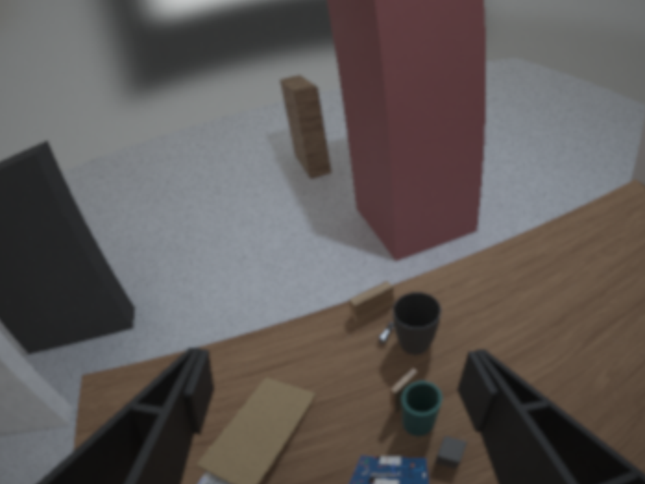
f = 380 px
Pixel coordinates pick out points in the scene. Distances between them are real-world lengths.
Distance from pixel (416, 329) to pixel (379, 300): 0.101 m
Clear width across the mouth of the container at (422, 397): 0.033 m
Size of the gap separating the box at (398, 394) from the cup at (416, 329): 0.044 m
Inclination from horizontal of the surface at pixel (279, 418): 11 deg
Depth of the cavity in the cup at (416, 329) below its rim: 0.061 m
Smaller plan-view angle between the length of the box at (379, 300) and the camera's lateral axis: 26 deg
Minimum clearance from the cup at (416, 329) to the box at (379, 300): 0.044 m
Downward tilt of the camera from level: 38 deg
